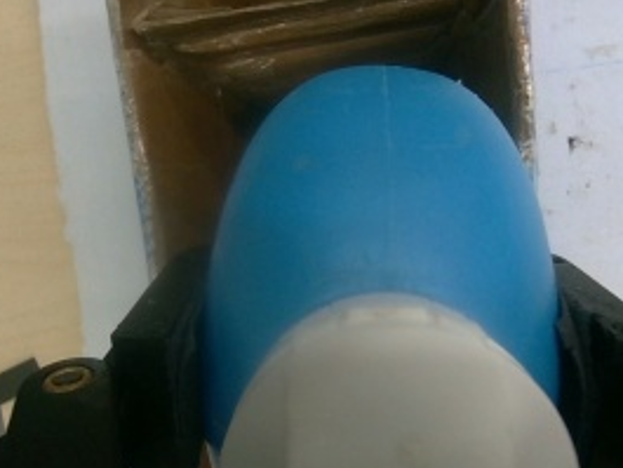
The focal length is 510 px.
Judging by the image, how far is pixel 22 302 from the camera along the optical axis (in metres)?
0.348

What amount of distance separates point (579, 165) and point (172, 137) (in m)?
0.228

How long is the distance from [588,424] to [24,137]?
360mm

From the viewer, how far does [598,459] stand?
0.075 meters

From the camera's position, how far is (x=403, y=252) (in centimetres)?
7.2

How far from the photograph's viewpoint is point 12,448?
0.058 m

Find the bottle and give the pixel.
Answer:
[379,234]

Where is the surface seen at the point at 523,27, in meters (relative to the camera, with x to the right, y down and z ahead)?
(0.051, -0.050, 0.123)

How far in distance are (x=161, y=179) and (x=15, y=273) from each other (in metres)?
0.259

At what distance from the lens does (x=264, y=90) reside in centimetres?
22.5

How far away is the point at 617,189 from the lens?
11.07 inches

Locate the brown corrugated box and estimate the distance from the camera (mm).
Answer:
[179, 139], 163 mm

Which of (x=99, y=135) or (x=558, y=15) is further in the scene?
(x=99, y=135)

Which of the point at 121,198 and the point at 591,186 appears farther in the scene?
the point at 121,198

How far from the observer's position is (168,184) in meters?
0.151

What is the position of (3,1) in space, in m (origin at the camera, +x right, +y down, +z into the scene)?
(-0.199, -0.151, 0.332)

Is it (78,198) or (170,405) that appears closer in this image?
(170,405)

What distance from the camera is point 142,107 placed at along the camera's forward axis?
0.465 ft

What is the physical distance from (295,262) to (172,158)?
3.74 inches
